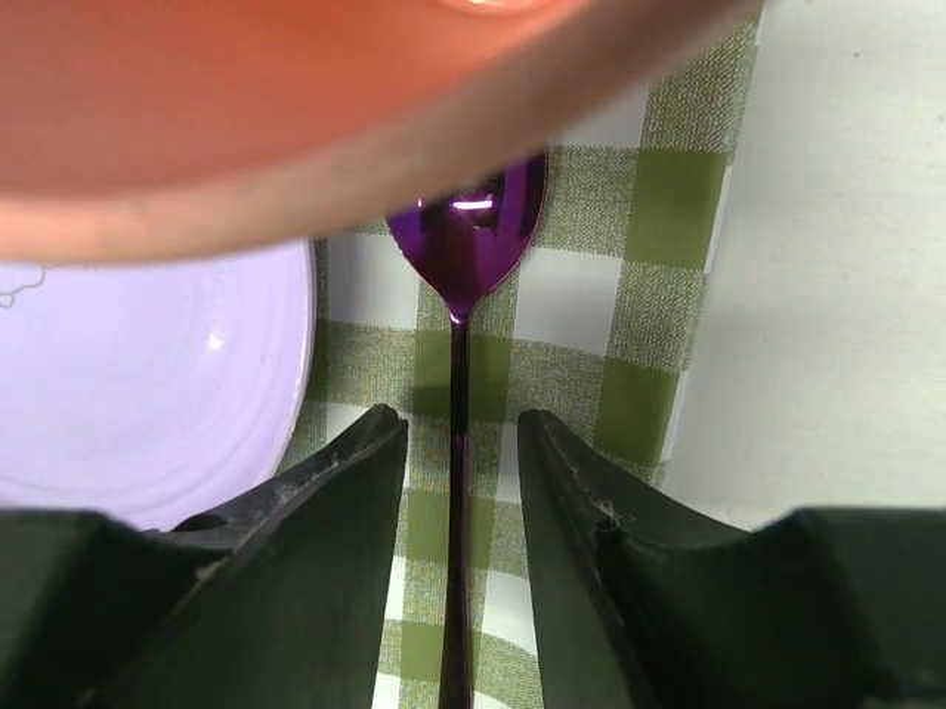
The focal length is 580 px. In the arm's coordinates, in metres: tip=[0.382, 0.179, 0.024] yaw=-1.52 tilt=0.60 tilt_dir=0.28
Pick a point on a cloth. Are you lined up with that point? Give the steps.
Cloth: at (583, 338)
Spot straight below the gripper: (463, 412)
Error right in the picture ≈ 0.030 m
Error up in the picture ≈ 0.022 m
Picture right, in the arm's axes = (cos(yaw), sin(yaw)) = (cos(-1.52), sin(-1.52)) = (0.051, -0.999)
Picture up, in the arm's axes = (-sin(yaw), cos(yaw)) = (0.999, 0.051)
Move = error right * picture right + error up * picture up = 0.030 * (0.051, -0.999) + 0.022 * (0.999, 0.051) = (0.024, -0.029) m
New position = tip + move = (0.382, 0.179) + (0.024, -0.029) = (0.406, 0.150) m
Distance to move = sqrt(0.024^2 + (-0.029)^2) = 0.038 m
Lined up (within 0.02 m)? 0.038 >= 0.02, so no
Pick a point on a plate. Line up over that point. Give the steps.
Plate: at (152, 380)
Spot straight below the gripper: (463, 412)
Error right in the picture ≈ -0.091 m
Error up in the picture ≈ 0.005 m
Picture right, in the arm's axes = (cos(yaw), sin(yaw)) = (cos(-1.52), sin(-1.52)) = (0.051, -0.999)
Picture up, in the arm's axes = (-sin(yaw), cos(yaw)) = (0.999, 0.051)
Move = error right * picture right + error up * picture up = -0.091 * (0.051, -0.999) + 0.005 * (0.999, 0.051) = (0.000, 0.091) m
New position = tip + move = (0.382, 0.179) + (0.000, 0.091) = (0.382, 0.270) m
Distance to move = sqrt(0.000^2 + 0.091^2) = 0.091 m
Lined up already (within 0.02 m)? 0.091 >= 0.02, so no
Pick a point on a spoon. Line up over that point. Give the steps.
Spoon: at (464, 240)
Spot straight below the gripper: (463, 412)
Error right in the picture ≈ 0.001 m
Error up in the picture ≈ 0.047 m
Picture right, in the arm's axes = (cos(yaw), sin(yaw)) = (cos(-1.52), sin(-1.52)) = (0.051, -0.999)
Picture up, in the arm's axes = (-sin(yaw), cos(yaw)) = (0.999, 0.051)
Move = error right * picture right + error up * picture up = 0.001 * (0.051, -0.999) + 0.047 * (0.999, 0.051) = (0.047, 0.001) m
New position = tip + move = (0.382, 0.179) + (0.047, 0.001) = (0.429, 0.180) m
Distance to move = sqrt(0.047^2 + 0.001^2) = 0.047 m
Lined up already (within 0.02 m)? 0.047 >= 0.02, so no
